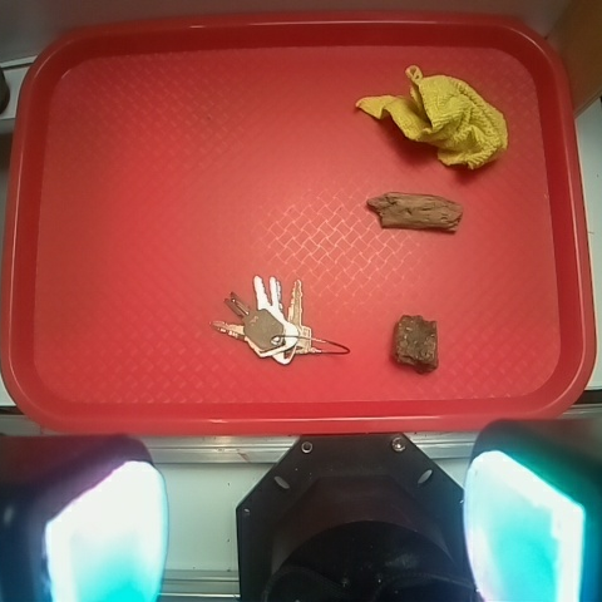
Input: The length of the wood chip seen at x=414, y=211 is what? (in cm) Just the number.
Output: 6.7
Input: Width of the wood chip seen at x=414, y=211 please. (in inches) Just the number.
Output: 1.0
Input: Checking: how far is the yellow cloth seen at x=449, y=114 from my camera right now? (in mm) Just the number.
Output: 266
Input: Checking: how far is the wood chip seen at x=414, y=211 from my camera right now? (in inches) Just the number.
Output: 11.6
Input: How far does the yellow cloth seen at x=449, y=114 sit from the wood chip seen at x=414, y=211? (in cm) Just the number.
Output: 6.7
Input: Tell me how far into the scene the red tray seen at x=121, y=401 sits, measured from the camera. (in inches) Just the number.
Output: 11.4
